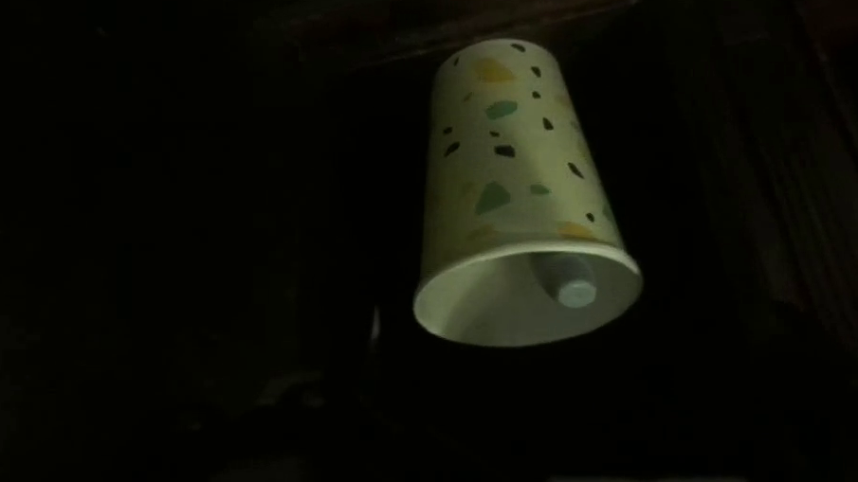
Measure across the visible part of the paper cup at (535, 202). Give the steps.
Physical size ≈ 12.7 cm
Opposite edges: (523, 345), (548, 52)
Apparent size = √((548 - 523)² + (345 - 52)²) = 294 px
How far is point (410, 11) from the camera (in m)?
0.287
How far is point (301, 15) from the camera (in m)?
0.284
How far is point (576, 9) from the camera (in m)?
0.291
